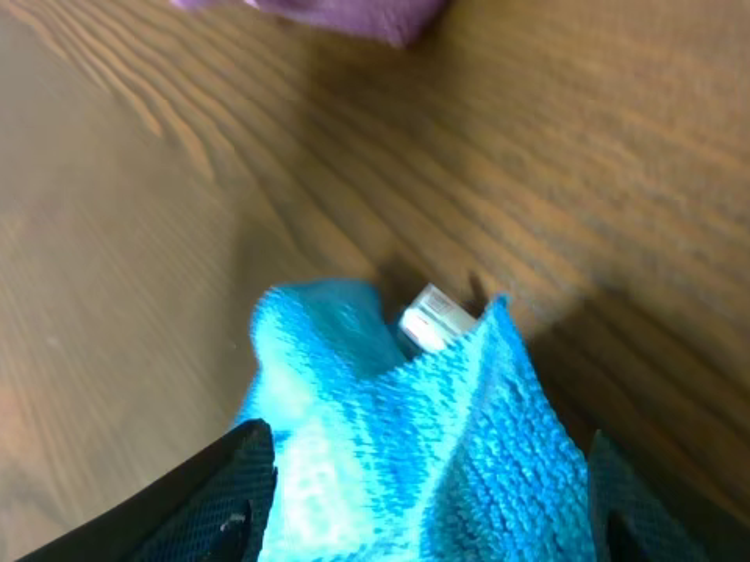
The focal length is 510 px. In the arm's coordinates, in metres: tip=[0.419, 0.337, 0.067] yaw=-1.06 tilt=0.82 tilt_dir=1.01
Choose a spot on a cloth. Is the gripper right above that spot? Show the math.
Cloth: at (432, 465)
Spot straight below the gripper: (491, 454)
Error right in the picture ≈ -0.015 m
Error up in the picture ≈ -0.003 m
Picture right, in the arm's axes = (cos(yaw), sin(yaw)) = (cos(-1.06), sin(-1.06)) = (0.489, -0.872)
Picture up, in the arm's axes = (-sin(yaw), cos(yaw)) = (0.872, 0.489)
Move = error right × picture right + error up × picture up = -0.015 × (0.489, -0.872) + (-0.003) × (0.872, 0.489) = (-0.010, 0.012) m
New position = tip + move = (0.419, 0.337) + (-0.010, 0.012) = (0.409, 0.349) m
Distance to move = √((-0.010)² + 0.012²) = 0.016 m
Lined up (within 0.02 m)? 0.016 < 0.02, so yes
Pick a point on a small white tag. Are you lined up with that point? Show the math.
Small white tag: at (436, 320)
Spot straight below the gripper: (491, 454)
Error right in the picture ≈ -0.028 m
Error up in the picture ≈ 0.040 m
Picture right, in the arm's axes = (cos(yaw), sin(yaw)) = (cos(-1.06), sin(-1.06)) = (0.489, -0.872)
Picture up, in the arm's axes = (-sin(yaw), cos(yaw)) = (0.872, 0.489)
Move = error right × picture right + error up × picture up = -0.028 × (0.489, -0.872) + 0.040 × (0.872, 0.489) = (0.021, 0.044) m
New position = tip + move = (0.419, 0.337) + (0.021, 0.044) = (0.440, 0.381) m
Distance to move = √(0.021² + 0.044²) = 0.049 m
Lined up (within 0.02 m)? 0.049 ≥ 0.02, so no
